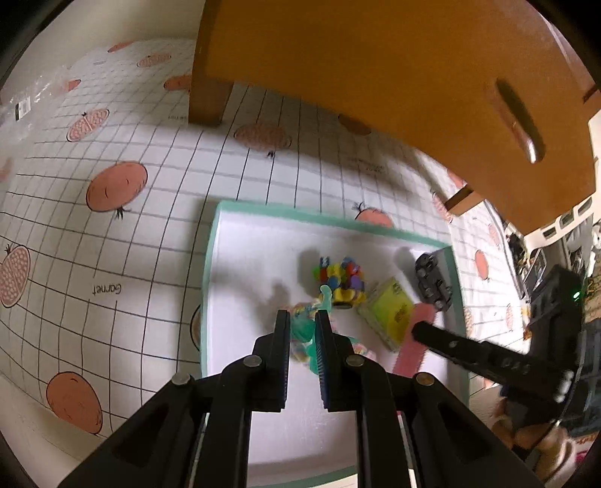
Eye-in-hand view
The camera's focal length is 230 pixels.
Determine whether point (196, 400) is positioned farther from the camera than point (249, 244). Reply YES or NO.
NO

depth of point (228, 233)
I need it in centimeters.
19.2 centimetres

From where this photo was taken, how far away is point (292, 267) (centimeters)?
20.7 centimetres

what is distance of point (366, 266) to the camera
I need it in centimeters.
24.4 centimetres

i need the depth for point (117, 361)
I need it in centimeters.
12.1 centimetres

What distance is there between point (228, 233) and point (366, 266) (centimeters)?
14.8 centimetres

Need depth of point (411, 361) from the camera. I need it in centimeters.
18.6 centimetres

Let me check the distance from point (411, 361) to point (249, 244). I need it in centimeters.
18.8 centimetres

